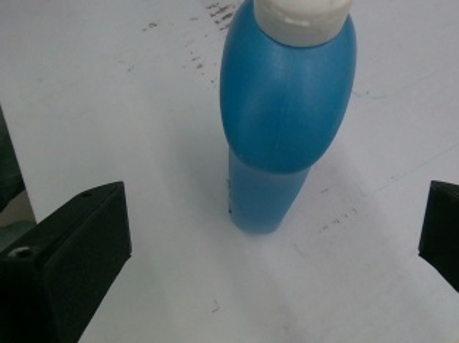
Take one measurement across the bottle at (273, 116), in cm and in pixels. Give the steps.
True size ~ 4.7 cm
Edges: (222, 116), (343, 116)
Apparent size = 343 - 222 = 121 px
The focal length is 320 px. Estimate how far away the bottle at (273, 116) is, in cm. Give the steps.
Distance = focal length * true size / apparent size = 320 * 4.7 / 121 = 12.4 cm
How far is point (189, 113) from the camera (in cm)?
29.7
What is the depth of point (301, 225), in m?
0.262
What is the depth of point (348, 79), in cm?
11.8
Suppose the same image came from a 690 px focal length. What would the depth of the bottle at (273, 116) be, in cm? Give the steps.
Distance = focal length * true size / apparent size = 690 * 4.7 / 121 = 26.8 cm
